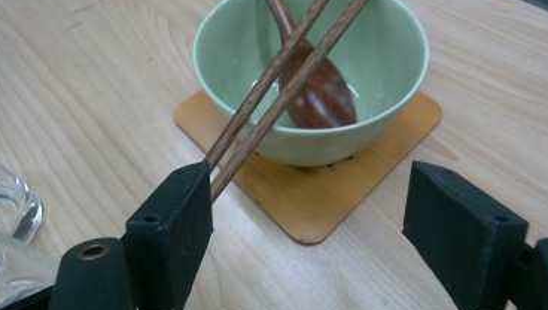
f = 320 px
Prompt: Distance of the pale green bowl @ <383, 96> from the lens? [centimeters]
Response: Depth: 19.1 cm.

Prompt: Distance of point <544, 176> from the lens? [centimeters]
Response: Depth: 19.1 cm.

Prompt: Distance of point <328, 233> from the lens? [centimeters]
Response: Depth: 17.8 cm.

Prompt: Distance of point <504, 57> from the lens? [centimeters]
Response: Depth: 24.8 cm.

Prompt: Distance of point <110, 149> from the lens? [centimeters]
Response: Depth: 22.3 cm.

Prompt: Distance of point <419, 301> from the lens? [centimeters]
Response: Depth: 15.9 cm.

